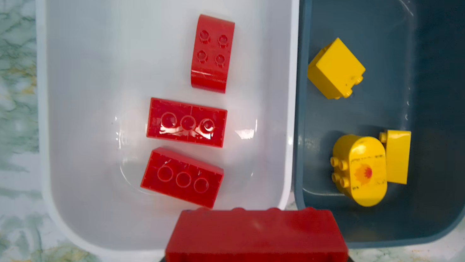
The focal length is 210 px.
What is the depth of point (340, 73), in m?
0.193
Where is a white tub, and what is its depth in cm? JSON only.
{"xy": [119, 9], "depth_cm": 18.9}
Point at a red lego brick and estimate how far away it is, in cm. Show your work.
Position in the image: (247, 260)
Opposite edges: (166, 260), (347, 258)
Size in pixels = sqrt((347 - 166)^2 + (260 - 258)^2) = 181 px
True size ≈ 6.5 cm
Depth = focal length * true size / size in pixels = 210 * 6.5 / 181 = 7.5 cm
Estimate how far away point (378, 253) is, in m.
0.251
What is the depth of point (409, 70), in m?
0.236
